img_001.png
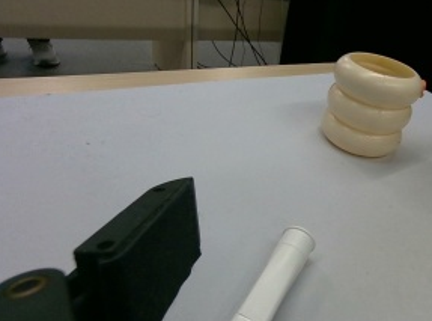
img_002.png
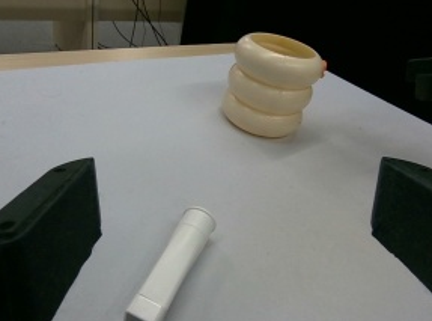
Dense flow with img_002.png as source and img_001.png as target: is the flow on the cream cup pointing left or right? right
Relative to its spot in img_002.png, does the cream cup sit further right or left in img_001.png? right
